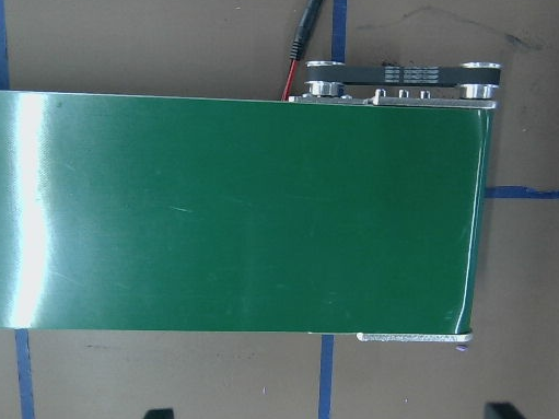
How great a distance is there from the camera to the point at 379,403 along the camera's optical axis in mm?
423

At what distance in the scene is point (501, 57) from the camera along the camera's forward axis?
0.381m

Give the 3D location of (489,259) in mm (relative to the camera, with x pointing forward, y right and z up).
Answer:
(406, 171, -41)

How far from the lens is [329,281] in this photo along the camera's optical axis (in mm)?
331

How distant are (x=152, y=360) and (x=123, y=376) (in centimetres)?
2.8

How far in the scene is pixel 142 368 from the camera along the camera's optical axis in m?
0.410

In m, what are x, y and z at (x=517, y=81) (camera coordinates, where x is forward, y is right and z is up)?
(0.385, 0.181, 0.097)

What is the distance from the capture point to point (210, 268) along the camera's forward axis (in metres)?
0.327

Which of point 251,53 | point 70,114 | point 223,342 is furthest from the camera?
point 223,342

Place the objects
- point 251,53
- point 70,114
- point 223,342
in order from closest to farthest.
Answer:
point 70,114
point 251,53
point 223,342

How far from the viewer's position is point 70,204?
319 mm

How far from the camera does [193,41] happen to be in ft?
1.214

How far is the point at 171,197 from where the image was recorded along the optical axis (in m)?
0.320

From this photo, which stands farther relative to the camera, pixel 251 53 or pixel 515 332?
pixel 515 332

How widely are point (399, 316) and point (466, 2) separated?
0.768ft

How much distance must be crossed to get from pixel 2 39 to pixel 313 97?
8.96 inches

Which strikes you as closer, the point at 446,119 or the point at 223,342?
the point at 446,119

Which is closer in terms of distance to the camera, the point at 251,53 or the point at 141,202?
the point at 141,202

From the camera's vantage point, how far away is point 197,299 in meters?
0.329

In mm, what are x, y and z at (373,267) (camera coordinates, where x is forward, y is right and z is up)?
(331, 62, -38)

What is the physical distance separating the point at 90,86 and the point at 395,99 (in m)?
0.218

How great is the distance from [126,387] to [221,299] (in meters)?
0.148

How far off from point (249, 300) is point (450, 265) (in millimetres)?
135
